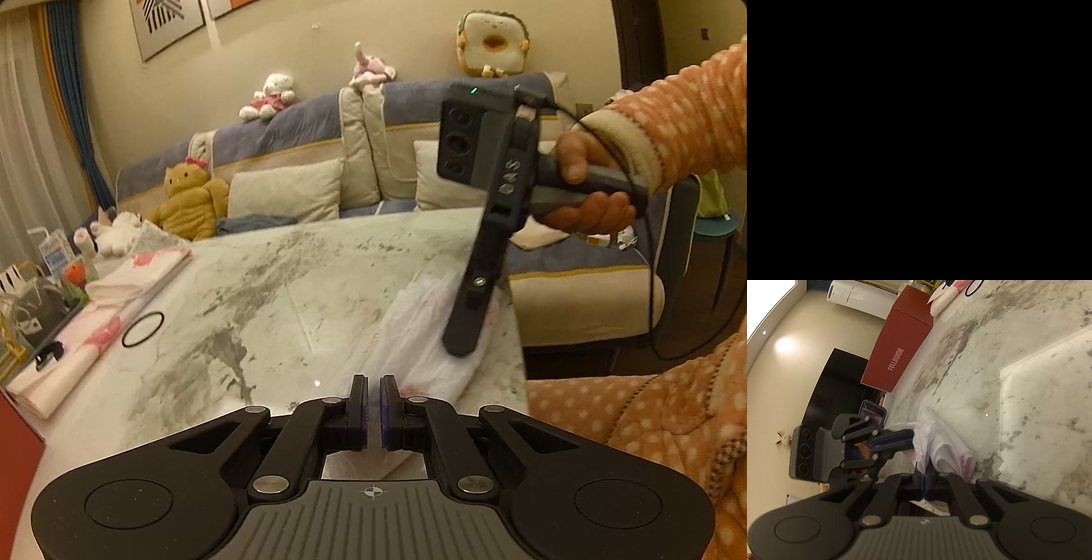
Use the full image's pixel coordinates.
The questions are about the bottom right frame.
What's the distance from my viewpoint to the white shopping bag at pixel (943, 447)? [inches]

approx. 5.2 in

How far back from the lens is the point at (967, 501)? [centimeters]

approx. 6.7 cm

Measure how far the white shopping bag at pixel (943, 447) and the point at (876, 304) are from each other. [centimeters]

approx. 235.0 cm

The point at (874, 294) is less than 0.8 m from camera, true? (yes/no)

no

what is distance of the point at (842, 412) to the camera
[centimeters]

approx. 180.2 cm

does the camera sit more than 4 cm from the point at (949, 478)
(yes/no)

yes

